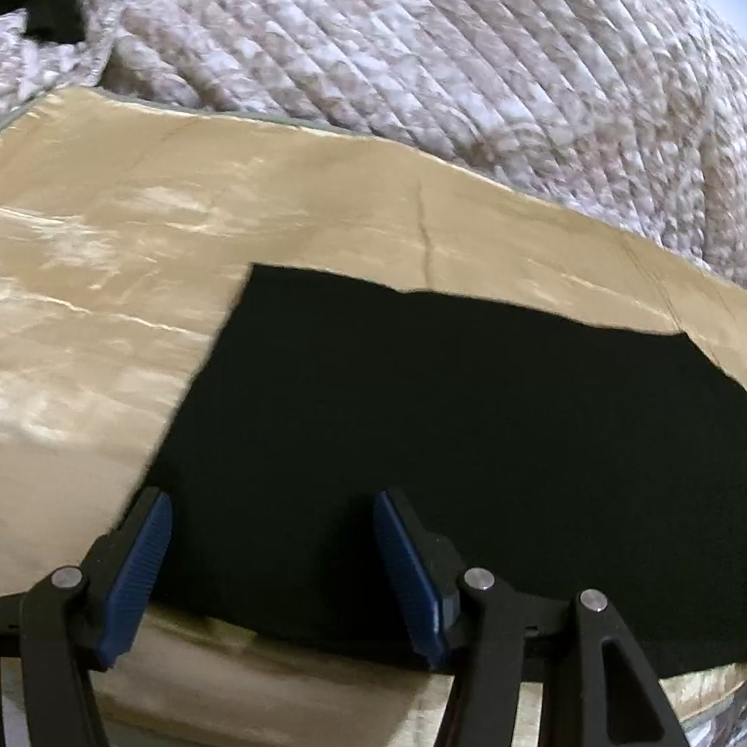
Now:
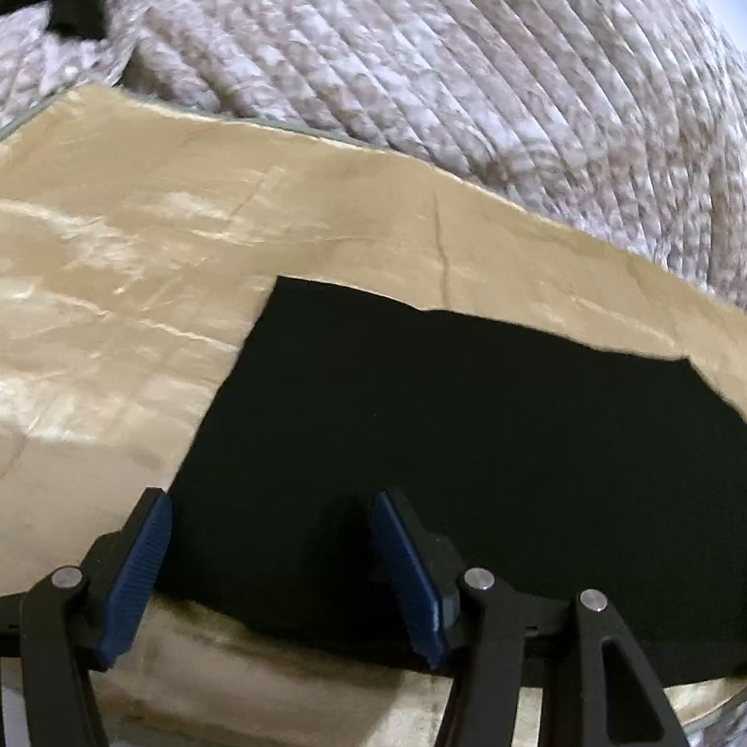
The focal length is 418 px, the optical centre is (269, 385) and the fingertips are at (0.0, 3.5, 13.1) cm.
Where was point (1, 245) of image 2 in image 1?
out of view
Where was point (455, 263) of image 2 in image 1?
[439, 244]
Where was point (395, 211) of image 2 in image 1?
[377, 195]
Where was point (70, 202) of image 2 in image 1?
[49, 203]
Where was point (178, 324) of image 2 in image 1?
[152, 317]
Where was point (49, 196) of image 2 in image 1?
[29, 198]
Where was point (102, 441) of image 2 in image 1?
[73, 435]
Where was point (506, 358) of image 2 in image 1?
[492, 337]
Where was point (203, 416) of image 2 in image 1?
[177, 407]
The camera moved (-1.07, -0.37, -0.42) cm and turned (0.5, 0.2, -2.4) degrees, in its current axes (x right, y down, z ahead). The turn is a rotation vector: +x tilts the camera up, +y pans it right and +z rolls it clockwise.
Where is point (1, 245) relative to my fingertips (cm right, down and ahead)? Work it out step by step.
In image 1: out of view, so can't triangulate
Depth by eye: about 21.6 cm
Right of the camera: about -17.2 cm
Down from the camera: about -8.9 cm
Offset = (right, down, depth) - fingertips = (-17.2, -8.9, 21.6) - (0.0, 3.5, 13.1) = (-17.2, -12.4, 8.5) cm
Between the fingers? no
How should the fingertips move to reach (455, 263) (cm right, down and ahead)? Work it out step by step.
In image 1: (439, 244)
Lens distortion: too large to triangulate
Depth by eye: about 24.7 cm
Right of the camera: about 12.2 cm
Down from the camera: about -8.0 cm
Offset = (right, down, depth) - fingertips = (12.2, -8.0, 24.7) - (0.0, 3.5, 13.1) = (12.2, -11.5, 11.6) cm
Between the fingers? no
